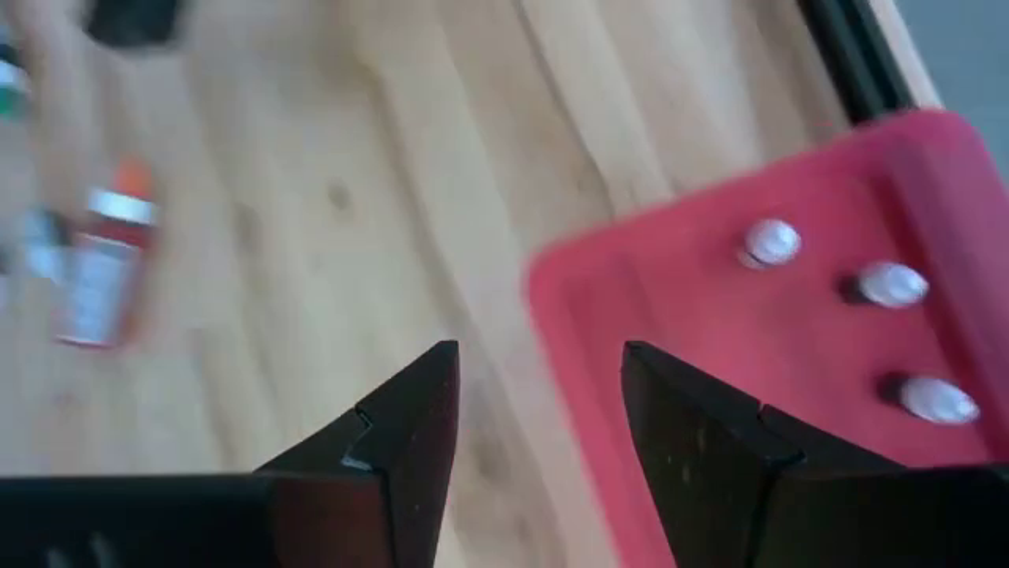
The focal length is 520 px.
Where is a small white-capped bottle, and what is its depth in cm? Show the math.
Position in the image: (773, 245)
Opposite edges: (744, 243), (800, 243)
Apparent span = 800 - 744 = 56 px
Real span ≈ 2.4 cm
Depth = focal length · real span / apparent span = 520 · 2.4 / 56 = 22.3 cm
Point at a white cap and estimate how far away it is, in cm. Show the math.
Position in the image: (934, 399)
Opposite edges: (932, 421), (947, 382)
Apparent span = √((947 - 932)² + (421 - 382)²) = 42 px
Real span ≈ 1.8 cm
Depth = focal length · real span / apparent span = 520 · 1.8 / 42 = 22.3 cm
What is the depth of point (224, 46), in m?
0.334
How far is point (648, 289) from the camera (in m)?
0.277
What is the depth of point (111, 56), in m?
0.350
